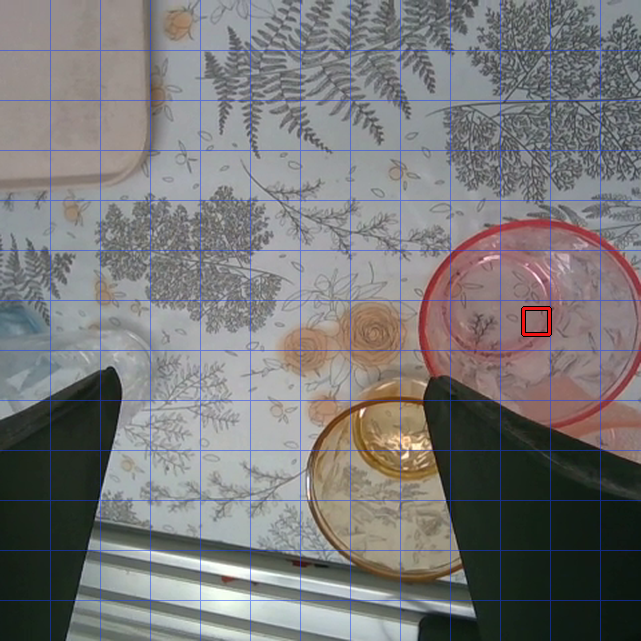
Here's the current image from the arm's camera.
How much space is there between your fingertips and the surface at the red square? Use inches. approximately 7.8 inches
